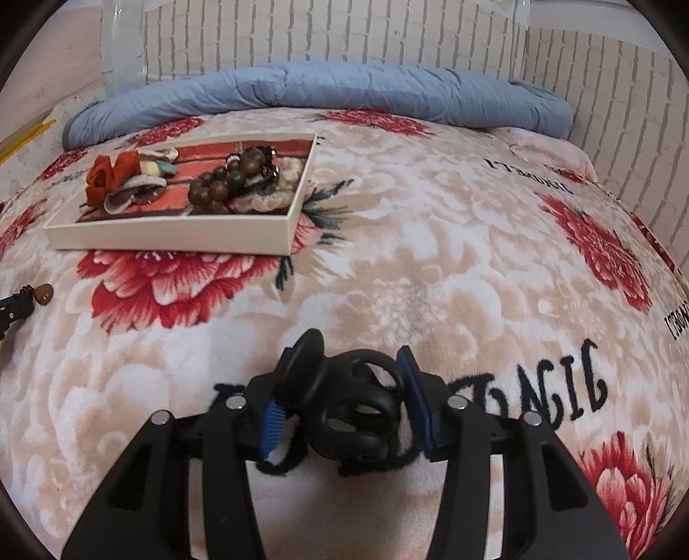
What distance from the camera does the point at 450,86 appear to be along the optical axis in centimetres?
59.7

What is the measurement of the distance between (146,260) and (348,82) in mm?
709

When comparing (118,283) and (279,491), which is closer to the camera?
(279,491)

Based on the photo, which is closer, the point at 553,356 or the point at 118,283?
the point at 553,356

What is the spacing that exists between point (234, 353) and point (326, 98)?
2.403 ft

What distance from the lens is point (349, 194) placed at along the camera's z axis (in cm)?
27.6

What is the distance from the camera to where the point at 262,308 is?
0.166 m

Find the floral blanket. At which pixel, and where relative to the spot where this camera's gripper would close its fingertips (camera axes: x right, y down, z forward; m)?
[430,258], offset (0.067, -0.056, 0.075)

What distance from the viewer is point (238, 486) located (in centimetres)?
4.4

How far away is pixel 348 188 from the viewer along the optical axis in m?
0.284

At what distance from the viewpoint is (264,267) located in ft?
0.635

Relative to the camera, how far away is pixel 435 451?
6.3 cm

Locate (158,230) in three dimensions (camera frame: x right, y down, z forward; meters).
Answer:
(-0.149, -0.041, 0.171)

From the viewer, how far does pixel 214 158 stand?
335mm

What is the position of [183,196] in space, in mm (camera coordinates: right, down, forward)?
(-184, -98, 250)

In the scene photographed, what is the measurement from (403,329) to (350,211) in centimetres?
13.7

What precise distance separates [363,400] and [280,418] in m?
0.030

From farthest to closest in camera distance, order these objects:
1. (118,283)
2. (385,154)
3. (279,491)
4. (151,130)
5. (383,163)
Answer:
(151,130), (385,154), (383,163), (118,283), (279,491)
